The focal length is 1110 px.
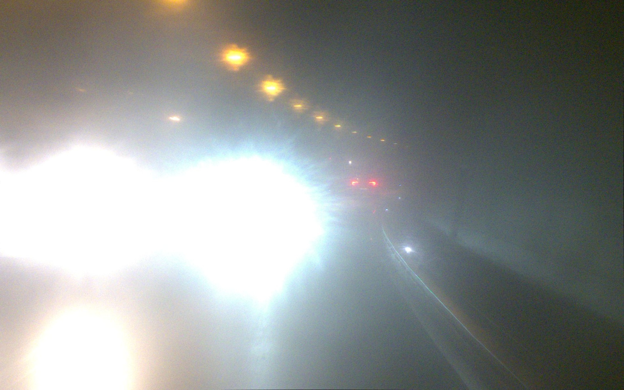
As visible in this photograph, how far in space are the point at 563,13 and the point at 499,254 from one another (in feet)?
19.3

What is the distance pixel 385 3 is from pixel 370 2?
1.08 feet

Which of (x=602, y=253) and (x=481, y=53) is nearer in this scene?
(x=602, y=253)

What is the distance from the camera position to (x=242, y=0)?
22351 mm

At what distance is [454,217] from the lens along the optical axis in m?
26.2

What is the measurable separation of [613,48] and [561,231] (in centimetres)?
310

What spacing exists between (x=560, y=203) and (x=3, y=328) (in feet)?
25.9

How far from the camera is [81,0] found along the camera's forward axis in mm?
22059

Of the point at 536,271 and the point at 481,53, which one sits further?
the point at 481,53

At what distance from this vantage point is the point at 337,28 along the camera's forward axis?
2661cm

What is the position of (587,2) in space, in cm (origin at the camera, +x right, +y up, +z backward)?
(290, 196, -1162)

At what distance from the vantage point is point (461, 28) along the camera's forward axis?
2115 centimetres

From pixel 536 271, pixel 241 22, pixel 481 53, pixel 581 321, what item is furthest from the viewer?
pixel 241 22

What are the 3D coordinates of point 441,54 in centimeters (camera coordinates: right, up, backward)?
(304, 314, -2578)

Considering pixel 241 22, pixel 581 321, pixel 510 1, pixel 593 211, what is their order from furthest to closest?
pixel 241 22
pixel 510 1
pixel 593 211
pixel 581 321

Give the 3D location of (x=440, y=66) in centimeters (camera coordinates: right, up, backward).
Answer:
(319, 301, -2707)

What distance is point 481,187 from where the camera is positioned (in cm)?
2176

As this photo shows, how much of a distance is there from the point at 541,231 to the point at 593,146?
2.80 metres

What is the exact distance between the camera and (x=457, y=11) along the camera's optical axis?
20.2 metres

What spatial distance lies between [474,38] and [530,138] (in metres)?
4.64

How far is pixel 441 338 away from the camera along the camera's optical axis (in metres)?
11.0

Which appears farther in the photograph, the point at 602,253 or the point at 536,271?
the point at 536,271

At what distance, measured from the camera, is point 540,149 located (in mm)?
15332
